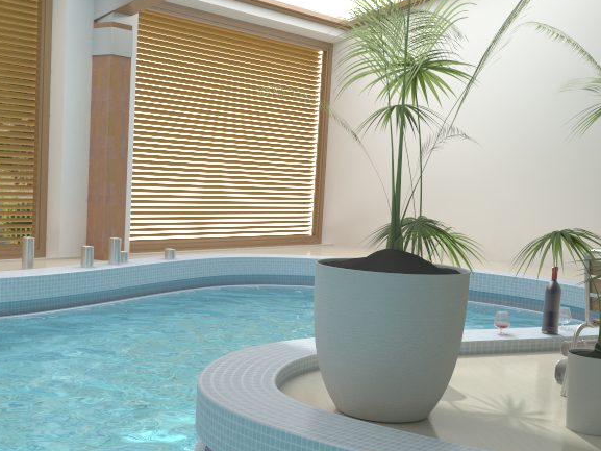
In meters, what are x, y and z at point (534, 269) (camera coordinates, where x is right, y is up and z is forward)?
(2.92, -0.56, 11.86)

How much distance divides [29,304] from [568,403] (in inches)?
198

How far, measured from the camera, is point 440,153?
13082 mm

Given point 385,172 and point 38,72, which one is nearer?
point 38,72

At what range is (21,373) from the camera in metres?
5.43

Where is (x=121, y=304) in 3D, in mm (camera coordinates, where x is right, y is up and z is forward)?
(-1668, -736, 8478)

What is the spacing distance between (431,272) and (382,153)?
9.83 meters

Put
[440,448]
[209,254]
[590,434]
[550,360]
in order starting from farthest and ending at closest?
[209,254]
[550,360]
[590,434]
[440,448]

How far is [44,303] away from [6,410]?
11.0ft

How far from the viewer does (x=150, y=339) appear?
6.84m

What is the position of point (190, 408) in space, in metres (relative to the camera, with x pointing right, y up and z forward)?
(-0.59, -0.98, 4.88)

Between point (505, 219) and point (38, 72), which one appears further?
point (505, 219)

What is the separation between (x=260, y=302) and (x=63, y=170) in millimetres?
2570

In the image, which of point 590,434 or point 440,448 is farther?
point 590,434

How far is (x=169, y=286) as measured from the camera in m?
9.61

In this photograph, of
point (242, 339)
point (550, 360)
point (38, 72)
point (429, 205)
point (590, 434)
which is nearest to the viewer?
point (590, 434)

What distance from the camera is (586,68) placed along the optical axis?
1193 centimetres

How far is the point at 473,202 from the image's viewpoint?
12.8m

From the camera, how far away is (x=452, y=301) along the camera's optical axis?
3.81 meters

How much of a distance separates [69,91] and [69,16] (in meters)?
0.77

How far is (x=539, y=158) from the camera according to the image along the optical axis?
12.3 meters

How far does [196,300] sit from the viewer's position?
9060mm

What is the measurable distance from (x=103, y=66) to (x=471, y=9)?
5424 millimetres
